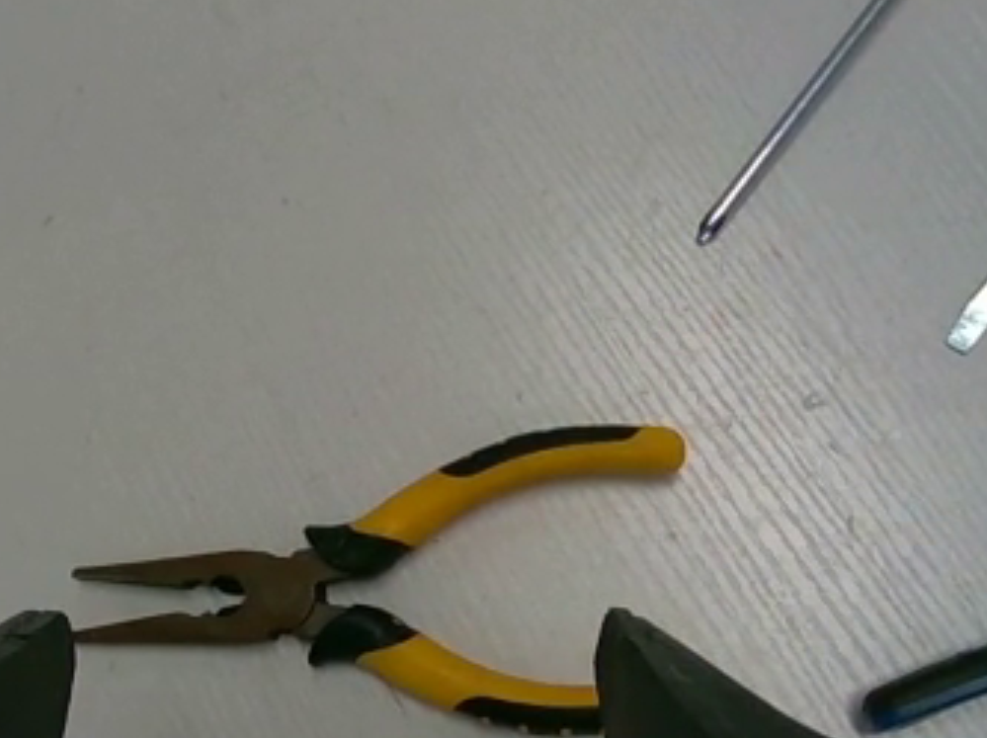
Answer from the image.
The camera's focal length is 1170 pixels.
Q: If this image were displayed normally, would the yellow-black pliers at (283, 588) show up on the left or right half?
A. right
B. left
A: B
Q: The yellow-black pliers at (283, 588) would fall on which page of a book spread, left or right, if the image is printed as-is?
A. right
B. left
A: B
